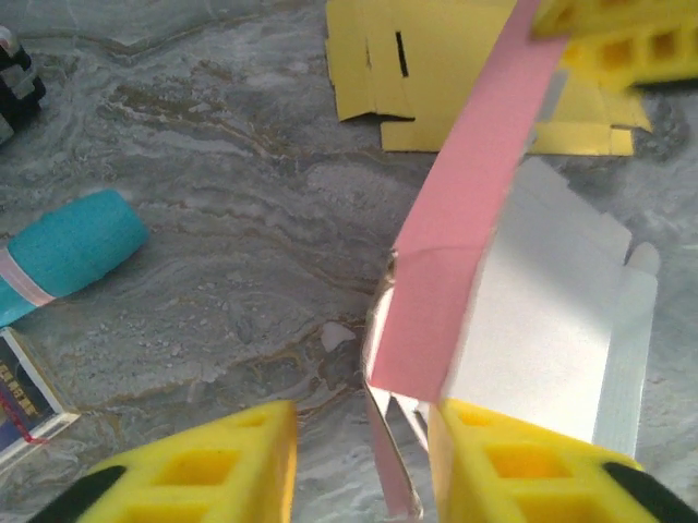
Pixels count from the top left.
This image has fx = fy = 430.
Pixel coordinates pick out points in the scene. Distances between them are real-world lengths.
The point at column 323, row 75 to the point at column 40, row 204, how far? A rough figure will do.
Around 23 centimeters.

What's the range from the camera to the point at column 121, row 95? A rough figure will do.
It's roughly 32 centimeters from the lens.

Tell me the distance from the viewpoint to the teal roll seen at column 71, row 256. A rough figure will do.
23 centimeters, roughly.

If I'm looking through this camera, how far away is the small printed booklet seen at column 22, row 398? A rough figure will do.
Around 21 centimeters.

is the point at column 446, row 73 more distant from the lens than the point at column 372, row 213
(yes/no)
yes

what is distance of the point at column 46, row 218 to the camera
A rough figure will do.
The point at column 46, row 218 sits about 23 centimeters away.

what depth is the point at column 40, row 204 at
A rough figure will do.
Approximately 27 centimeters.

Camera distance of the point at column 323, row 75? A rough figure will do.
The depth is 37 centimeters.

